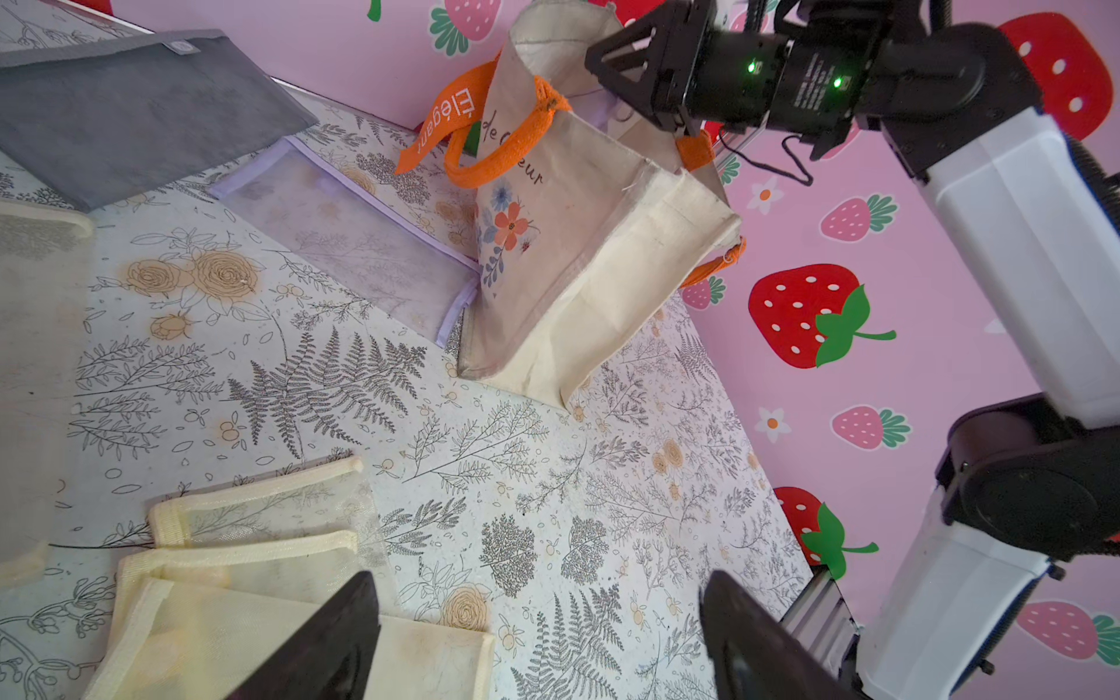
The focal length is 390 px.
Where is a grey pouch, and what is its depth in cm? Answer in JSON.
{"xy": [122, 115], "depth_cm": 32.1}
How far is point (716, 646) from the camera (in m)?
0.09
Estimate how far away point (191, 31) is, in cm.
36.0
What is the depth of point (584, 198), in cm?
29.9
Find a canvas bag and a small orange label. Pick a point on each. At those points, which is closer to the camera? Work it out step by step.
Canvas bag: pixel (601, 224), depth ≈ 29.2 cm
Small orange label: pixel (457, 110), depth ≈ 37.6 cm
Compare the depths: 29.2 < 37.6
Closer to the camera: canvas bag
